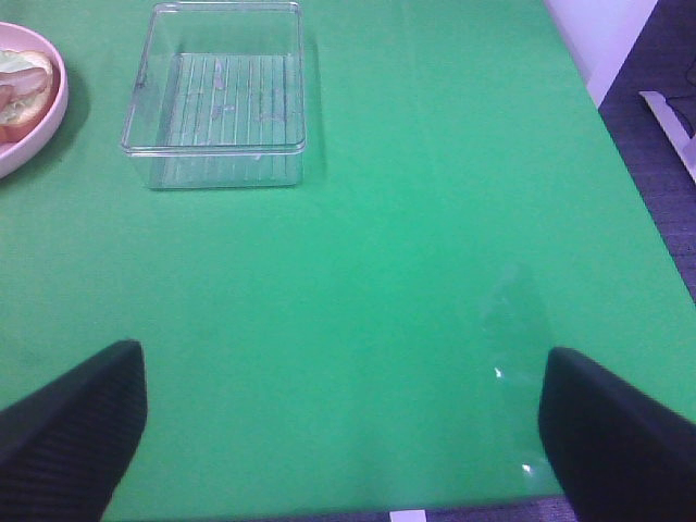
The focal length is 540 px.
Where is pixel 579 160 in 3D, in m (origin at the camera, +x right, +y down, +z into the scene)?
(0.197, -0.070, 0.467)

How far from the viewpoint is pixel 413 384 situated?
0.34 meters

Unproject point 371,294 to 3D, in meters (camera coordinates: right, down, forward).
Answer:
(0.016, 0.036, 0.381)

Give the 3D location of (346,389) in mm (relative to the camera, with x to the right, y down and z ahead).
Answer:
(-1, 92, 340)

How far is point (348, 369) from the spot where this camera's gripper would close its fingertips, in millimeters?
233

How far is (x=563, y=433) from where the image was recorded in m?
0.11

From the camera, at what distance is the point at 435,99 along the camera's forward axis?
0.50 metres

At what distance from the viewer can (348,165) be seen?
1.476 feet

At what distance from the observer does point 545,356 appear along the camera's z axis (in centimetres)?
36.0

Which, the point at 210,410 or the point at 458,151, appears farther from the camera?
the point at 458,151

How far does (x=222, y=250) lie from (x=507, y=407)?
0.723ft

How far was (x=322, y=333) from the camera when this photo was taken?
0.36 m

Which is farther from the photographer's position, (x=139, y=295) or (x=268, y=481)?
(x=139, y=295)

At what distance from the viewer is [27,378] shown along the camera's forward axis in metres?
0.33

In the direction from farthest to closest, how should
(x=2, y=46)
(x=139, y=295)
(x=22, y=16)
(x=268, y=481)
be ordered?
(x=22, y=16) → (x=2, y=46) → (x=139, y=295) → (x=268, y=481)

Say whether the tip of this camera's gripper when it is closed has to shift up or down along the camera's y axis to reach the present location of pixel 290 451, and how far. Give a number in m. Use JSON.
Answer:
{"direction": "down", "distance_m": 0.090}

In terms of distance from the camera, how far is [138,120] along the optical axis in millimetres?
438

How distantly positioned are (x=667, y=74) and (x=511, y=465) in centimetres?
145.5

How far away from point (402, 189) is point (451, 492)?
224mm

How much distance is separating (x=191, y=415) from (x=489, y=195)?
27.5 cm

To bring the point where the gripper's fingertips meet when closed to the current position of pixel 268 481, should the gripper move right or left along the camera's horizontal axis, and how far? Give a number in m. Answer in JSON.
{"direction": "left", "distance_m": 0.045}

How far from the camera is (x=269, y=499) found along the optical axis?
303mm

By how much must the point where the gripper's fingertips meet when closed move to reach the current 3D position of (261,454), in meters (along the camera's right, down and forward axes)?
(-0.050, 0.091, 0.196)

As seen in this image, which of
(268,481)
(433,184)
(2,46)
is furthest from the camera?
(2,46)

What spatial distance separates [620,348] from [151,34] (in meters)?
0.45

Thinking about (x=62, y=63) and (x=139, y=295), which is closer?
(x=139, y=295)

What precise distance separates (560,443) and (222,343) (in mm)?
273
